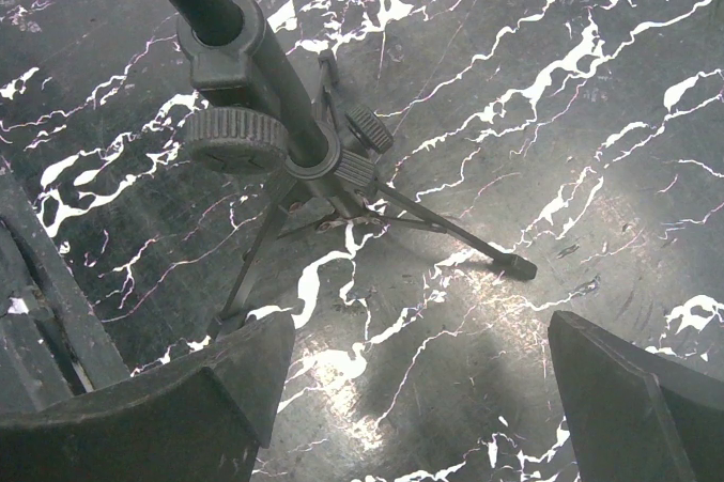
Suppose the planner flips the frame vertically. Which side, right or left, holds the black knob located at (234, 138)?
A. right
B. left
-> B
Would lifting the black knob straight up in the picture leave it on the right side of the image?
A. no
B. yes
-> A
